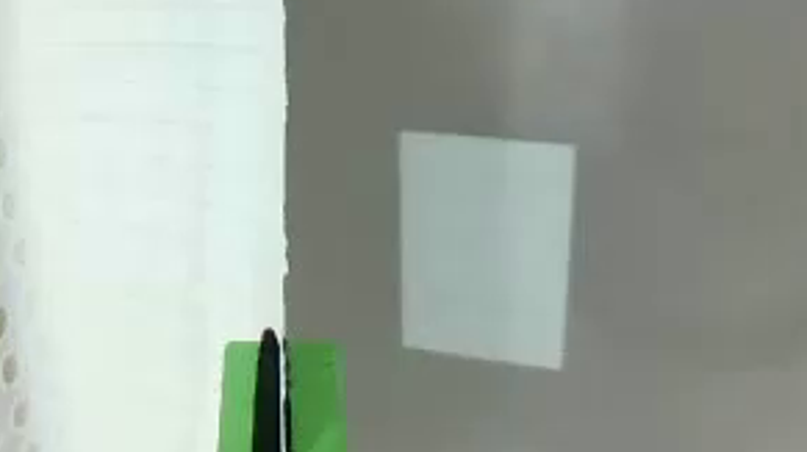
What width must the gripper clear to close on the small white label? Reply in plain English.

The width across the small white label works out to 0.036 m.

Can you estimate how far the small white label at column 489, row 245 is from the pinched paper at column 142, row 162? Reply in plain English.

The segment joining the pinched paper and the small white label has a length of 0.074 m.

